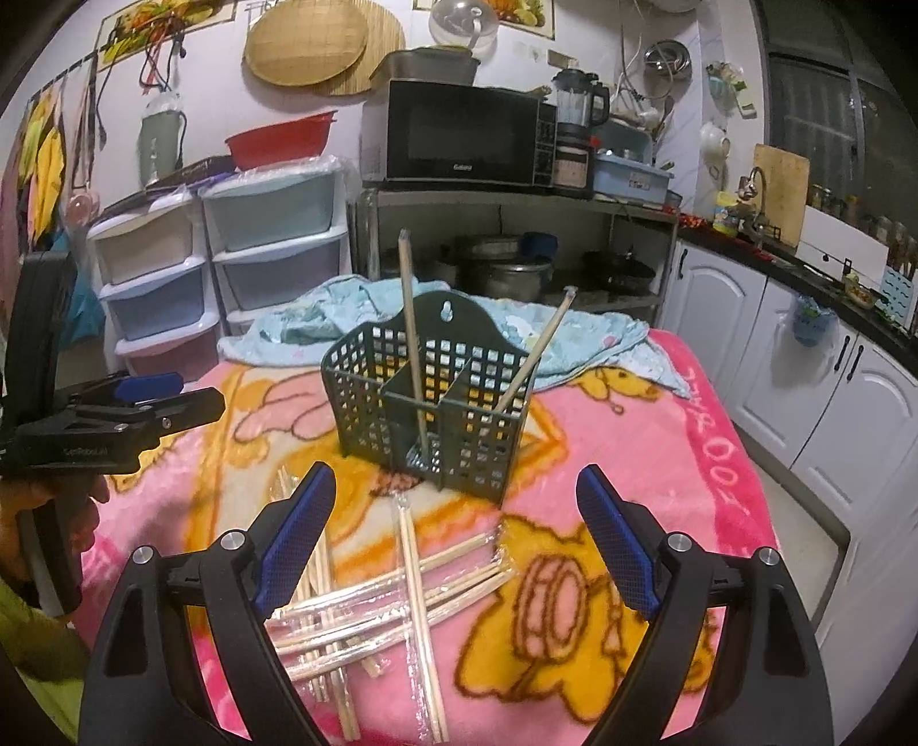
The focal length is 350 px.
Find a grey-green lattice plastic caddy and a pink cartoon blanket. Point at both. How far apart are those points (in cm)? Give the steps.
Grey-green lattice plastic caddy: at (470, 364), depth ≈ 32.0 cm
Pink cartoon blanket: at (531, 667), depth ≈ 17.9 cm
Offset in the image plane ≈ 21.7 cm
Depth offset = 32.0 − 17.9 = 14.1 cm
Total distance = √(offset in the image plane² + depth offset²) = √(21.7² + 14.1²) = 25.9 cm
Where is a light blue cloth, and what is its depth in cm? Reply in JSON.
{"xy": [298, 335], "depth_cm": 53.5}
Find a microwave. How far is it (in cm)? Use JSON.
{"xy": [425, 133], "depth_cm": 66.9}
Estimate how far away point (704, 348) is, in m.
1.16
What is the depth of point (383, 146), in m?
0.68
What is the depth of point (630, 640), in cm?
18.6
